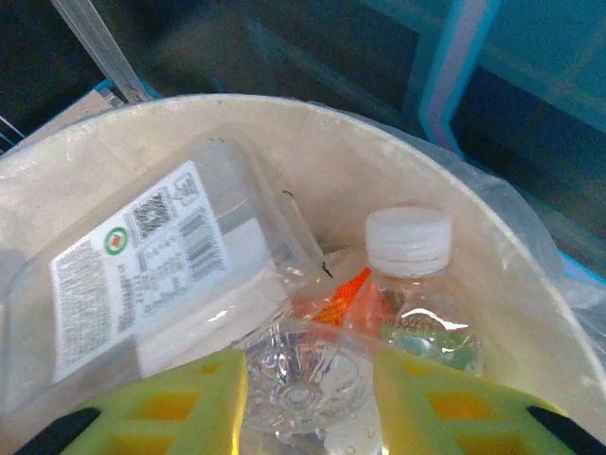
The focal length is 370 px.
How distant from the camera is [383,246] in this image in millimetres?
162

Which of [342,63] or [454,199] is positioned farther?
[342,63]

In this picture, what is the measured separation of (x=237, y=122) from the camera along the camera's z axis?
0.541 ft

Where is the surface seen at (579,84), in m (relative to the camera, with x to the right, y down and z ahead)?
(0.101, -0.054, 0.134)

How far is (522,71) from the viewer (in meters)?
0.145

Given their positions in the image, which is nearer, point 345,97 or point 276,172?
point 276,172

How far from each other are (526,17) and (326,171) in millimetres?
94

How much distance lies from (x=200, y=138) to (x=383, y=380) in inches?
5.33

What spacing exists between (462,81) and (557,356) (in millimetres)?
120

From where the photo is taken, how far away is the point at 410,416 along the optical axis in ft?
0.214

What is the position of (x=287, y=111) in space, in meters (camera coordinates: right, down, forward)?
(-0.007, -0.049, 0.151)

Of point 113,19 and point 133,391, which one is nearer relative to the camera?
point 133,391

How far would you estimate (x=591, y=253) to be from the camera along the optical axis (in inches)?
7.40

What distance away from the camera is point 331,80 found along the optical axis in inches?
9.33

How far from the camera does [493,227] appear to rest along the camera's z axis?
0.125 meters

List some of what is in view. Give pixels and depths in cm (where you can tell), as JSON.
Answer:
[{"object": "white-capped bottle", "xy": [409, 242], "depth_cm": 15.5}, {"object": "flat-sided bottle", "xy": [142, 275]}, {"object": "clear bottle", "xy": [303, 373]}]

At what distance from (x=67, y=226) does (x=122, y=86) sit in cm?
48.3

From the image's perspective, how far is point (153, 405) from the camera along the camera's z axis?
0.231 feet
